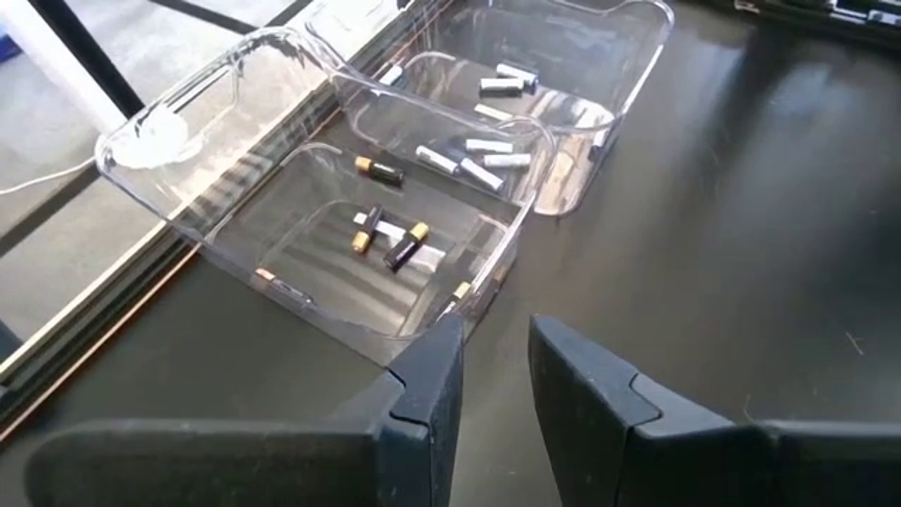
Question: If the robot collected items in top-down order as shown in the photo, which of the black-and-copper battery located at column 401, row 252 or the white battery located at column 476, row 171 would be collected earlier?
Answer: the white battery

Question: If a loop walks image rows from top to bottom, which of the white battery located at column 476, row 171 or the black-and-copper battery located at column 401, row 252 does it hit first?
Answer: the white battery

